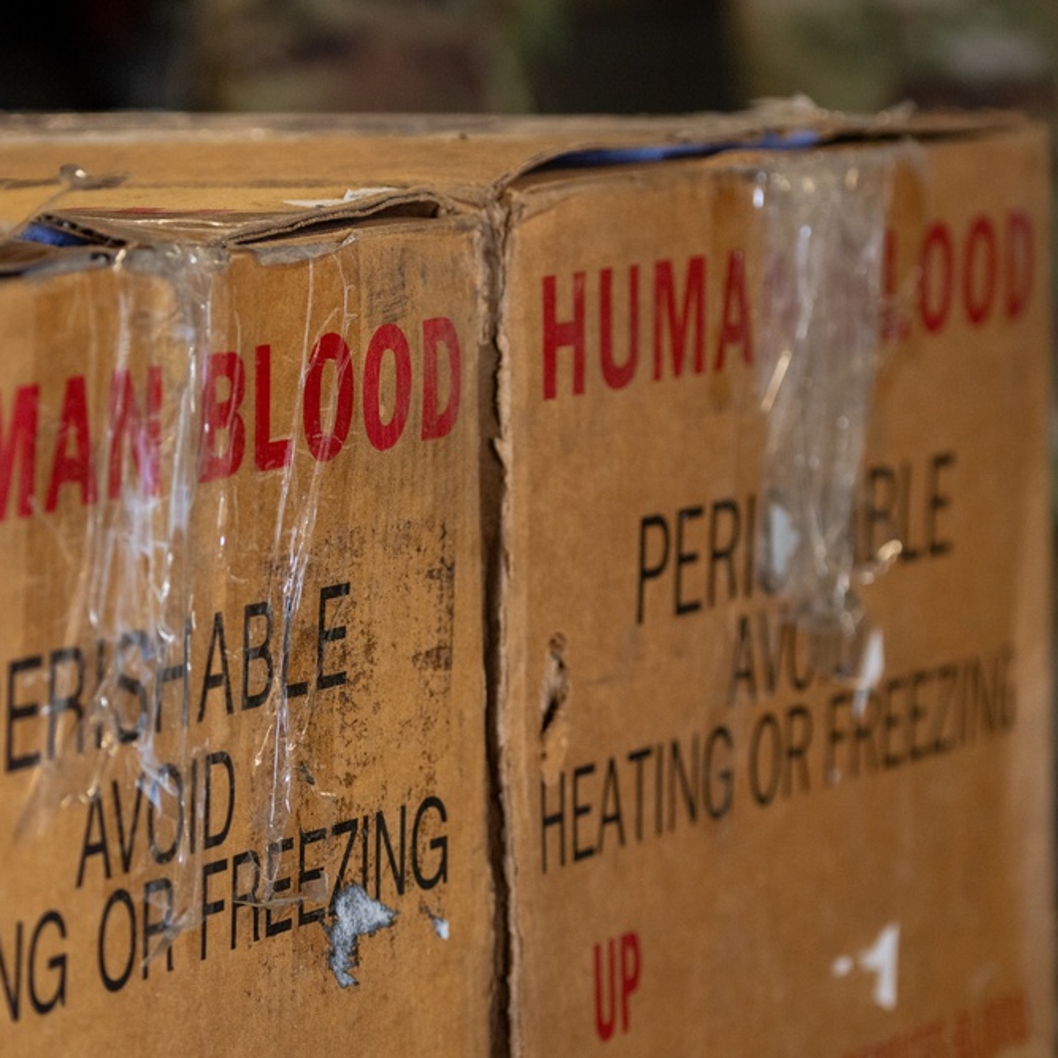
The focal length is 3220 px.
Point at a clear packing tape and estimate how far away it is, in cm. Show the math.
Location: (176, 603)
Edges: (164, 952), (183, 241)
Apparent size = √((183 - 164)² + (952 - 241)²) = 711 px
Actual size ≈ 18.1 cm
Depth = focal length · actual size / apparent size = 3220 · 18.1 / 711 = 82.0 cm
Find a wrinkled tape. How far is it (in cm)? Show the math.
Location: (820, 379)
Edges: (825, 151), (835, 670)
Apparent size = √((835 - 825)² + (670 - 151)²) = 519 px
Actual size ≈ 16.4 cm
Depth = focal length · actual size / apparent size = 3220 · 16.4 / 519 = 101.7 cm
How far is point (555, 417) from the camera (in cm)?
92.6
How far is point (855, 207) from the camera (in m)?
1.027
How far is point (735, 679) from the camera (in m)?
1.000
